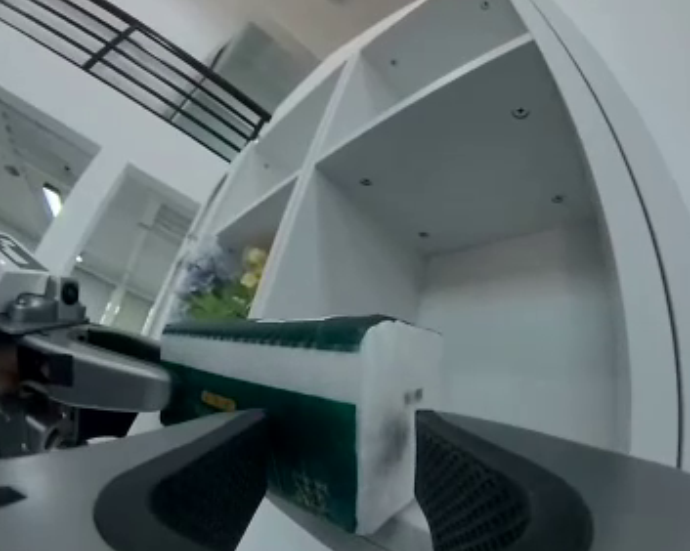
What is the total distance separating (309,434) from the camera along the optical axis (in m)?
0.097

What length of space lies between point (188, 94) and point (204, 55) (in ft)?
1.938

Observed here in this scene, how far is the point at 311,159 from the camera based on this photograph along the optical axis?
1.179 ft

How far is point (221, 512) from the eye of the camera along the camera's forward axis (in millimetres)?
64

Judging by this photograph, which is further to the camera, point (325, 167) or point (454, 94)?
point (325, 167)

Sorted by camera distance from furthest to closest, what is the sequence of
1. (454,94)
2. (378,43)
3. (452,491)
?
(378,43)
(454,94)
(452,491)

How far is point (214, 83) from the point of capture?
2546 mm

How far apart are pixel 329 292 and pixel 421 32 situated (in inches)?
18.12

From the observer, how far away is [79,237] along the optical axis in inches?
59.47

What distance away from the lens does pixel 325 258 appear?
1.094 ft

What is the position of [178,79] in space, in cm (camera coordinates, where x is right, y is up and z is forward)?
(-164.8, 193.2, 235.0)

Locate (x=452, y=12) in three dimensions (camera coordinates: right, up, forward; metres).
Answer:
(0.173, 0.420, 0.360)

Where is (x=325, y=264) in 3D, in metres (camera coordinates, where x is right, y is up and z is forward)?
(-0.022, 0.012, 0.332)

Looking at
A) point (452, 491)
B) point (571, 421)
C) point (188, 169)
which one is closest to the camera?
point (452, 491)

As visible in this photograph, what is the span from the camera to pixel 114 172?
67.00 inches

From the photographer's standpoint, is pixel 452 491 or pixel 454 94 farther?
pixel 454 94

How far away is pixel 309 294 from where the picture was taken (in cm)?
31.1

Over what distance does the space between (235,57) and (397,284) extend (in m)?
3.854

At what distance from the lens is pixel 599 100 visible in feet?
0.349

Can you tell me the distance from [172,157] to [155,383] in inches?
95.84

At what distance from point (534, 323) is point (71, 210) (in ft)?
7.783

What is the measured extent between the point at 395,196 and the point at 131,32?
334.6 centimetres

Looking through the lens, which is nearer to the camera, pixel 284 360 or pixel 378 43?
pixel 284 360
